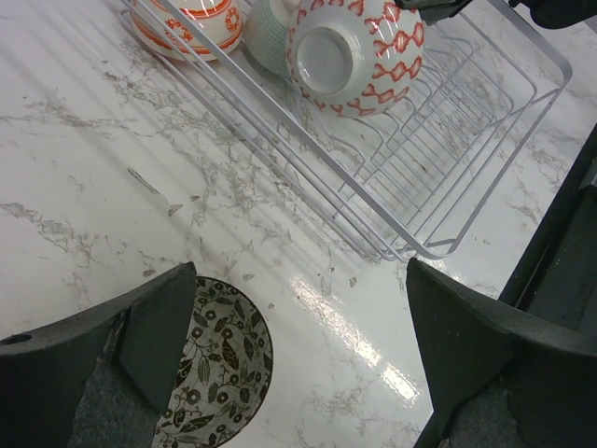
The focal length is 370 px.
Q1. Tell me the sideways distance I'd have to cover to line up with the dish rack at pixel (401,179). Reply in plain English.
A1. 0.115 m to the right, roughly.

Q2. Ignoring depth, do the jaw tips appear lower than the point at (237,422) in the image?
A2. No.

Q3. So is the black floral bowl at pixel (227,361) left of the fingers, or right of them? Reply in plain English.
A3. That's left.

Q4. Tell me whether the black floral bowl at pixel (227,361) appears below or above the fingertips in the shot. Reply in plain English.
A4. In the shot, the black floral bowl at pixel (227,361) is below the fingertips.

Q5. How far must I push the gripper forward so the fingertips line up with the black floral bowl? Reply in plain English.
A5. The black floral bowl is 0.023 m ahead.

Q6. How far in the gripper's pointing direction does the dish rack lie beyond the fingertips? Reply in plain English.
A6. 0.228 m more.

